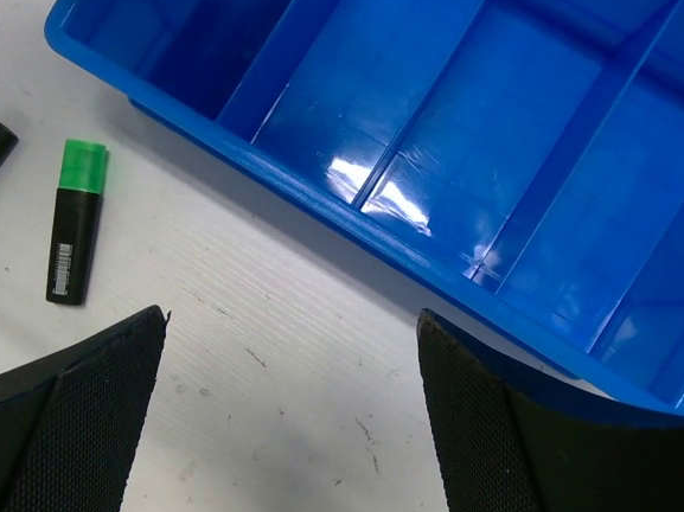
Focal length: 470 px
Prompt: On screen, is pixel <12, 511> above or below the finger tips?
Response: below

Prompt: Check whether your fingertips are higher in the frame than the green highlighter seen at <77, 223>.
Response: no

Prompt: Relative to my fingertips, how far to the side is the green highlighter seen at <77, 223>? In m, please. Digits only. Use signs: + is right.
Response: -0.140

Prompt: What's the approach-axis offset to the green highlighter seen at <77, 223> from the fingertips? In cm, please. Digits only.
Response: 12.3

